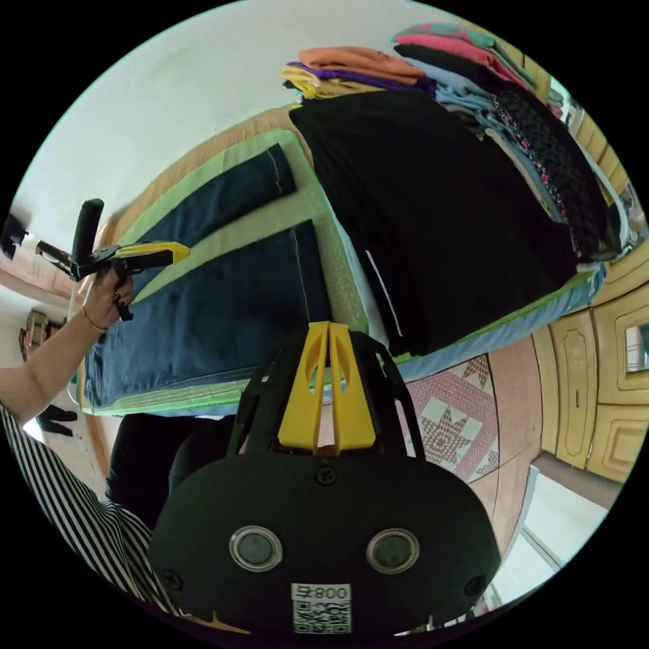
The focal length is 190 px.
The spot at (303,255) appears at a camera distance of 29.1 cm.
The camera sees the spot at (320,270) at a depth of 28.5 cm.
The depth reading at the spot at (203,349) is 29.0 cm.
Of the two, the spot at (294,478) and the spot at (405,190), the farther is the spot at (405,190).
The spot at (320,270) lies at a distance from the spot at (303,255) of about 4.0 cm.
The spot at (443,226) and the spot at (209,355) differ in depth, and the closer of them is the spot at (443,226).
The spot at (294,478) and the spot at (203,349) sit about 32.2 cm from each other.
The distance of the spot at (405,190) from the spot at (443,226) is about 5.7 cm.
